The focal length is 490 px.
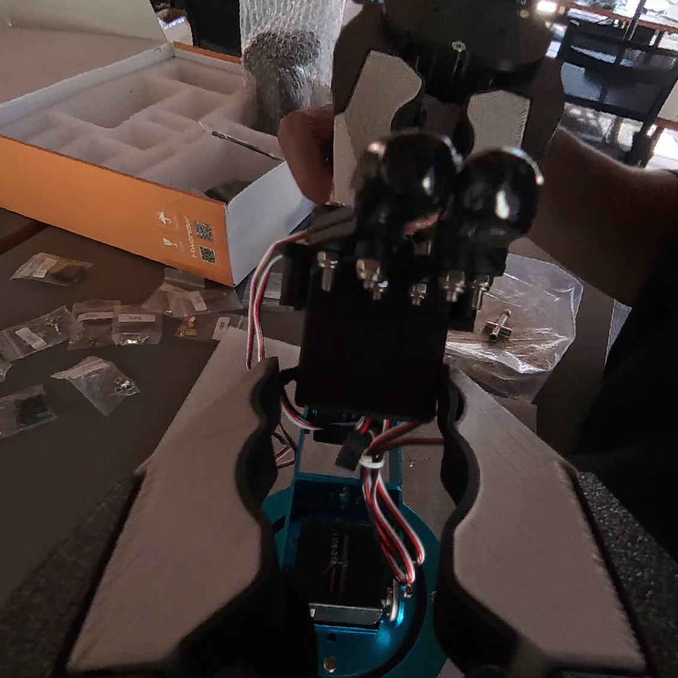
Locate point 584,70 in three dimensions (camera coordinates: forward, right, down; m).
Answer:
(1.987, 0.957, -0.995)

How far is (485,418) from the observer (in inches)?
4.10

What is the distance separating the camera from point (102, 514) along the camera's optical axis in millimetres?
81

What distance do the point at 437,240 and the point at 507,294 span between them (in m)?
0.46

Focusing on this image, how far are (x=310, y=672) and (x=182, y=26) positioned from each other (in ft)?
12.42

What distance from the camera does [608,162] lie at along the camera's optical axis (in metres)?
0.31

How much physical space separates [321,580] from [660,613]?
16.7 centimetres

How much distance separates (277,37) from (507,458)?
2.212 ft

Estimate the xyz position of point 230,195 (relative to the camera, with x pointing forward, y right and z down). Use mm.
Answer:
(548, -109, -143)

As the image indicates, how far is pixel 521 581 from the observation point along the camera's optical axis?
65 millimetres

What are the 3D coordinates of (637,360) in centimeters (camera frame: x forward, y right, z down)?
(29.4, 18.8, 1.6)

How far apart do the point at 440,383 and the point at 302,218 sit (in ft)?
1.64

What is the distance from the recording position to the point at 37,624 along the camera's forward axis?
6.3 cm

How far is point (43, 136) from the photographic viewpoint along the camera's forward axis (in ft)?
1.81

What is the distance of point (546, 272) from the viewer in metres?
0.56

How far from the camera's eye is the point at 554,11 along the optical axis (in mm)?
3486

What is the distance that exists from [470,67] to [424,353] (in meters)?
0.15

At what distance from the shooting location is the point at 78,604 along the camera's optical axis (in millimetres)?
65
